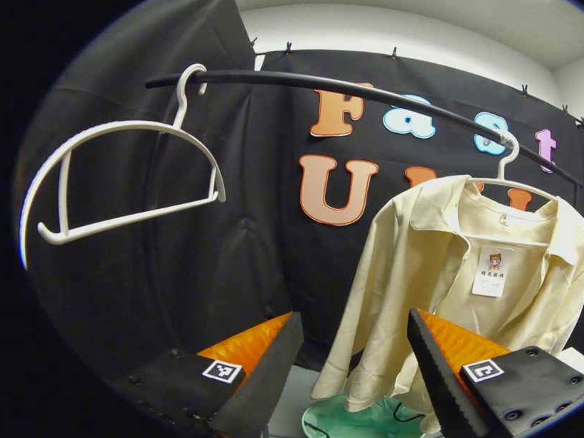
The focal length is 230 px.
Which is closer to the camera if you compare the cream shirt located at [469, 279] and the black rail located at [356, 91]? Should be the black rail.
How far off is pixel [258, 238] from the black rail located at [356, 91]? Somewhere around 99.7 centimeters.
Which object lies further away from the lens, pixel [263, 174] or pixel [272, 365]? Pixel [263, 174] is deeper.
